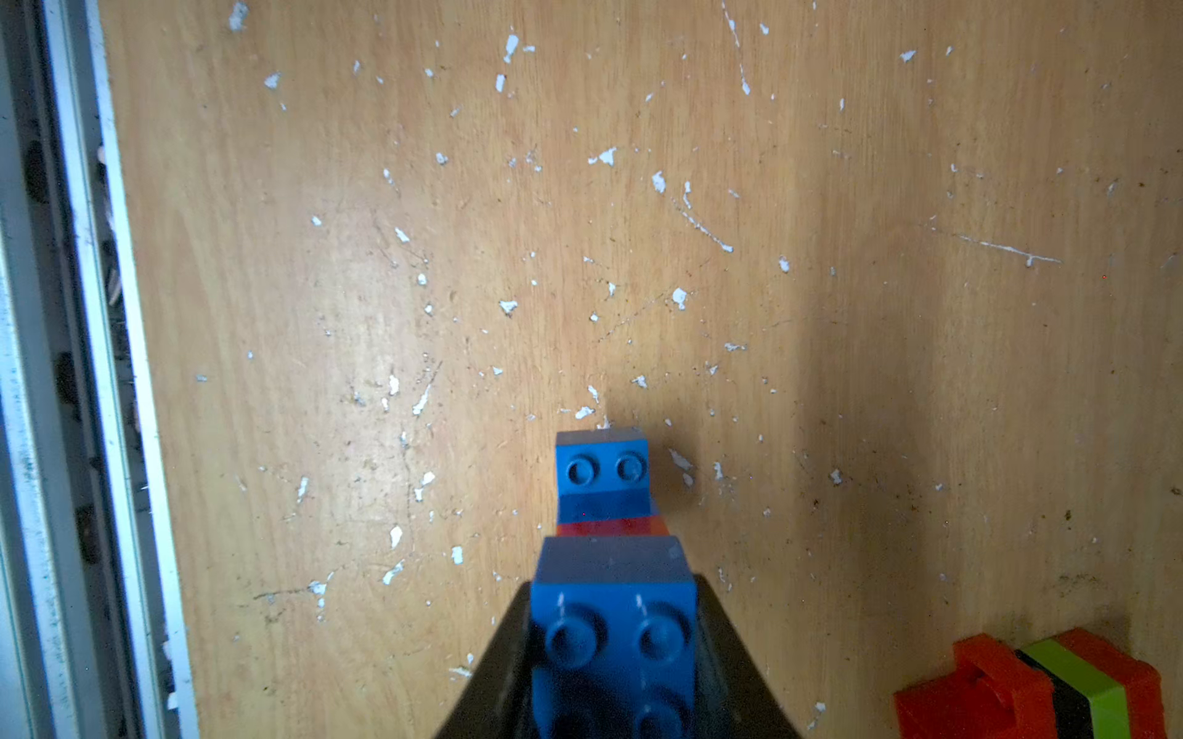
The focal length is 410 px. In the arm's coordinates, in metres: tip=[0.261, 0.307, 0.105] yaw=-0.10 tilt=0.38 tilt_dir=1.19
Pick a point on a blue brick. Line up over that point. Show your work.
Blue brick: pixel (601, 460)
Going straight down, the gripper lands at: (601, 602)
Gap right in the image ≈ 0.004 m
Gap up in the image ≈ 0.020 m
Image right, in the arm's axes = (cos(yaw), sin(yaw)) = (cos(-0.10), sin(-0.10)) = (0.995, -0.100)
Image up, in the arm's axes = (-sin(yaw), cos(yaw)) = (0.100, 0.995)
Move = gap right × image right + gap up × image up = 0.004 × (0.995, -0.100) + 0.020 × (0.100, 0.995) = (0.006, 0.019) m
Target = tip + move = (0.261, 0.307) + (0.006, 0.019) = (0.267, 0.326) m
Distance to move = √(0.006² + 0.019²) = 0.01992 m
Lined up already (within 0.02 m)? 0.01992 < 0.02, so yes
